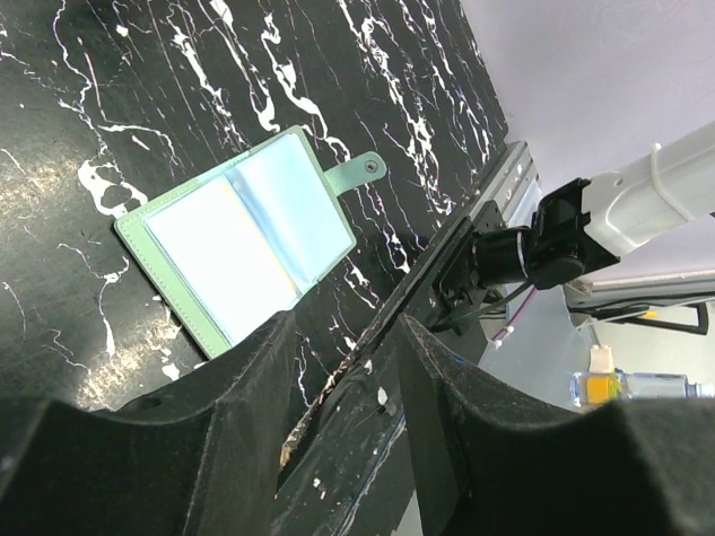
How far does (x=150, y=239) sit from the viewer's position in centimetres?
23.6

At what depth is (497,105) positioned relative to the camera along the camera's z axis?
2.144ft

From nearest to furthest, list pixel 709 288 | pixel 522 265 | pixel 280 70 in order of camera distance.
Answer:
pixel 280 70 < pixel 522 265 < pixel 709 288

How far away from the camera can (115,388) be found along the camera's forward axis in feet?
0.707

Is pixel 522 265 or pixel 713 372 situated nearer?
pixel 522 265

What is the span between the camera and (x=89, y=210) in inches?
8.61

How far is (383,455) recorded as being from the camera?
1.165 feet

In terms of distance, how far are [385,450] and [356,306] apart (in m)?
0.120

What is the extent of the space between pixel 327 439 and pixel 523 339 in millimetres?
375

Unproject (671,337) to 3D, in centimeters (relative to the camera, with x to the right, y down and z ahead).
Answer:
(183.0, 40.8, 257.5)

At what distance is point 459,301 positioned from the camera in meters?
0.465

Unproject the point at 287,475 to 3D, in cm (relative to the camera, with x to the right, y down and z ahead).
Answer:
(-4.6, 13.7, 28.8)

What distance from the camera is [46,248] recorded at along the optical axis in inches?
7.96

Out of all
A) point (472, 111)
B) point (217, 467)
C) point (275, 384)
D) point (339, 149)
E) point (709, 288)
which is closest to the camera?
point (217, 467)

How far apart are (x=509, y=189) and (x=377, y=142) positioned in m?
0.308

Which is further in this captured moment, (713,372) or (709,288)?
(713,372)

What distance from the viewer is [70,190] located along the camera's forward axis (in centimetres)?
21.3

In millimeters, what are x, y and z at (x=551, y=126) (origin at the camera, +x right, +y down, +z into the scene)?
(294, -213, 670)

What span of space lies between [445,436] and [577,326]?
80.5 cm

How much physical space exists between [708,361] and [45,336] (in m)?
3.060

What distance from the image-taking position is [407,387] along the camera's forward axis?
12.0 cm

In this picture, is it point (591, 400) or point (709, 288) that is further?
point (591, 400)

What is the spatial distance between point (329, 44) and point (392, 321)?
24.7cm
